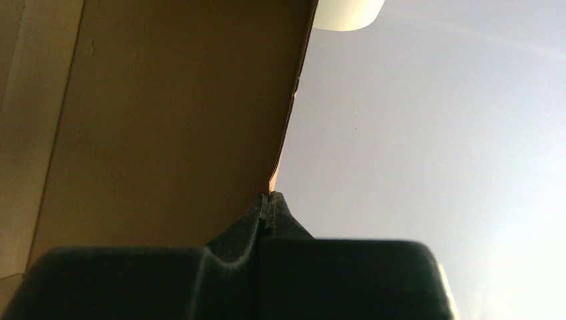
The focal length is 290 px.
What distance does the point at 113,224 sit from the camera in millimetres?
170

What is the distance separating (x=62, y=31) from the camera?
0.158m

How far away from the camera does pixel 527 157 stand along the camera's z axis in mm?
605

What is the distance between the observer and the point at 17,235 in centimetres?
16.7

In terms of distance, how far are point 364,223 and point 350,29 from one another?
16.51 inches

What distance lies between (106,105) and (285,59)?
4.17 inches

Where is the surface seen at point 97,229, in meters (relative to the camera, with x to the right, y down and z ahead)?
(-0.111, 0.040, 0.171)

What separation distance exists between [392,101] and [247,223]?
0.580 meters

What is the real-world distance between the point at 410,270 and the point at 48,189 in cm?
20.8

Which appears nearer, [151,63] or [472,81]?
[151,63]

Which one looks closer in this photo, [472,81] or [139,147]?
[139,147]

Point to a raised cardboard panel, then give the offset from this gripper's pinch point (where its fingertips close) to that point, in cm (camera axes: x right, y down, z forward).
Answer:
[166,121], offset (-6.0, -4.2, 1.7)

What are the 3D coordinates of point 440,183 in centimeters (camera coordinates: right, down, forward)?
(34.6, 4.6, 63.5)

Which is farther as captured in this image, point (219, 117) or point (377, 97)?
point (377, 97)

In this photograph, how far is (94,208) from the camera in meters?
0.170

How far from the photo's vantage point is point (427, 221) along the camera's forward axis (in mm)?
657

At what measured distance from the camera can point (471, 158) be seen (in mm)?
617

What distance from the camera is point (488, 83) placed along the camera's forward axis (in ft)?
1.907
